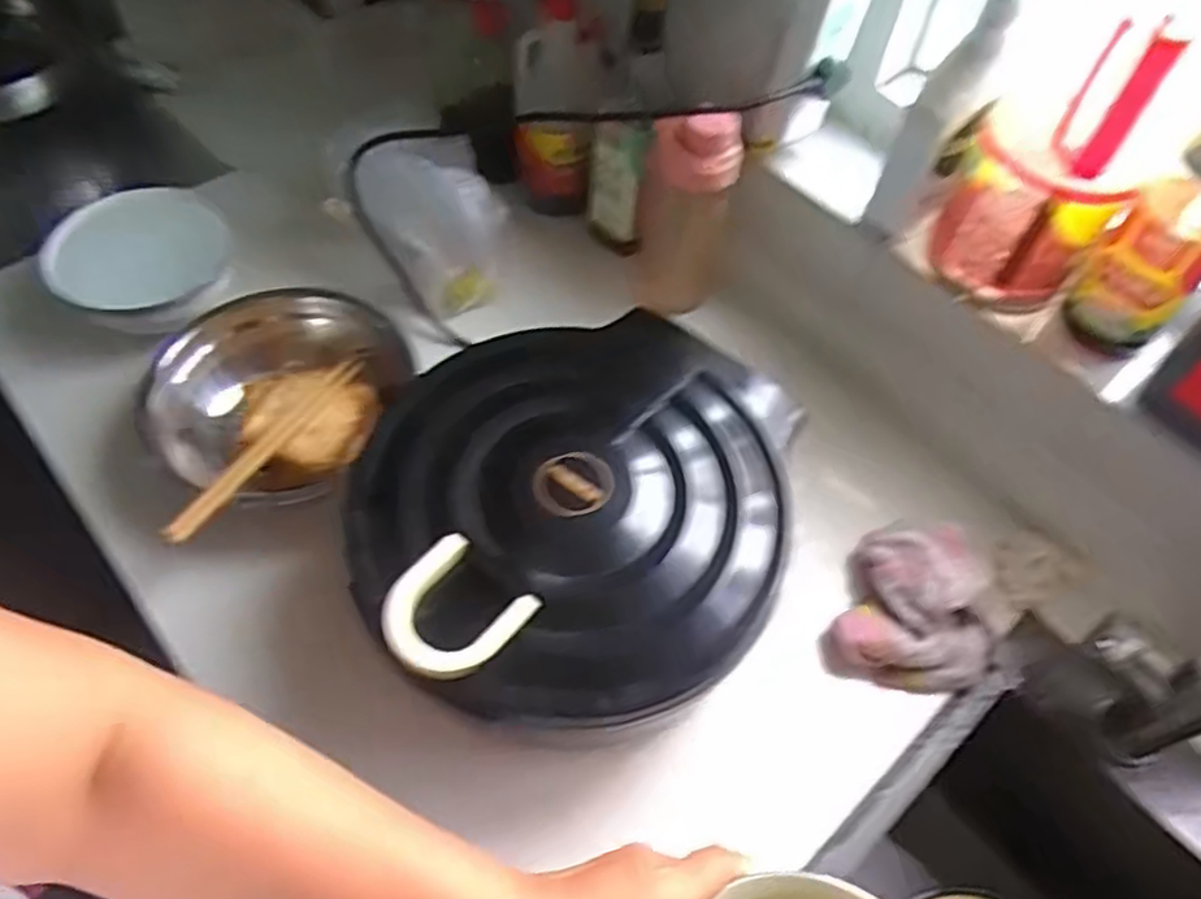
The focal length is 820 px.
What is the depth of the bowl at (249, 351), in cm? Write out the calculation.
Edge pixels: (143, 377), (413, 377)
Physical span: about 23.0 cm
Span in pixels = 413 - 143 = 270 px
Depth = focal length * physical span / span in pixels = 820 * 23.0 / 270 = 69.9 cm
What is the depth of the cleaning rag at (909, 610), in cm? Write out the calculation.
Edge pixels: (822, 641), (996, 641)
Physical span: about 13.4 cm
Span in pixels = 996 - 822 = 174 px
Depth = focal length * physical span / span in pixels = 820 * 13.4 / 174 = 63.1 cm
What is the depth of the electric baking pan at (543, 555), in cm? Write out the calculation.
Edge pixels: (341, 517), (792, 517)
Physical span: about 32.8 cm
Span in pixels = 792 - 341 = 451 px
Depth = focal length * physical span / span in pixels = 820 * 32.8 / 451 = 59.6 cm
